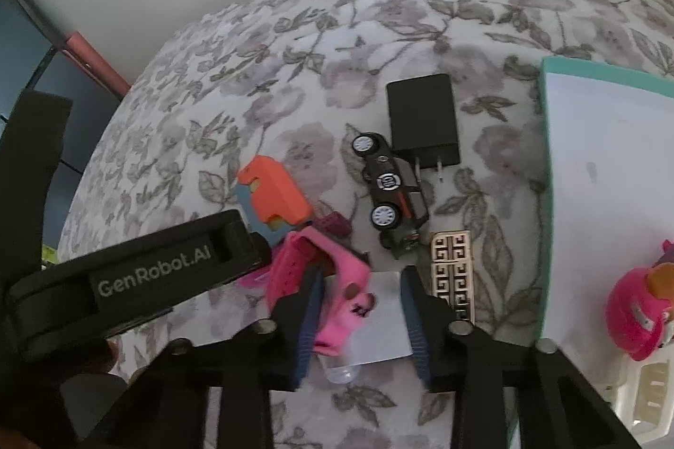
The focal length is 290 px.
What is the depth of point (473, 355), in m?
0.065
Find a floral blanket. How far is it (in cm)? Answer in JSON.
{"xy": [283, 74], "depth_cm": 27.3}
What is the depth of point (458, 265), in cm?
13.1
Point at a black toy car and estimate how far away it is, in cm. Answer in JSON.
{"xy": [399, 213], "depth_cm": 13.6}
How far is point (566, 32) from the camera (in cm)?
17.5
